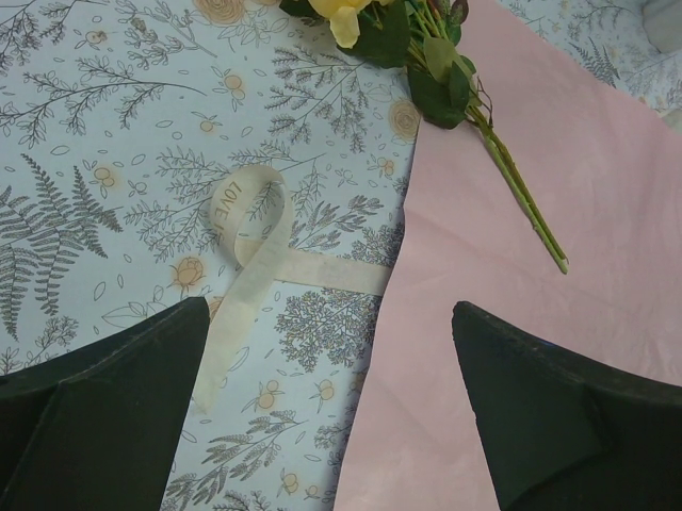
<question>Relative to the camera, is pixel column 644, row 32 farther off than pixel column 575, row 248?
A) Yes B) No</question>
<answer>A</answer>
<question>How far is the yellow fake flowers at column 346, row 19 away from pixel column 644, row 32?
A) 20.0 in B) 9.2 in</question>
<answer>A</answer>
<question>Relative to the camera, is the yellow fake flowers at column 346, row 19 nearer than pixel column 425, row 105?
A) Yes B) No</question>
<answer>A</answer>
